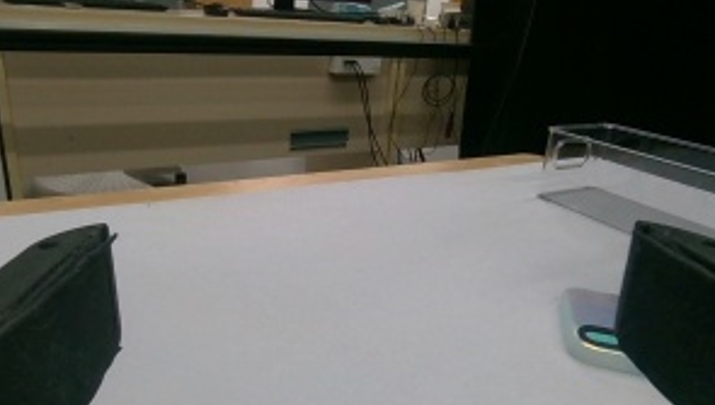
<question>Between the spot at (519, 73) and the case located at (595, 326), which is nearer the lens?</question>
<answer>the case located at (595, 326)</answer>
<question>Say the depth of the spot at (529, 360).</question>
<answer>approx. 29 cm</answer>
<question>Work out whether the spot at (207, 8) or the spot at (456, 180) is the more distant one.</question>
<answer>the spot at (207, 8)</answer>
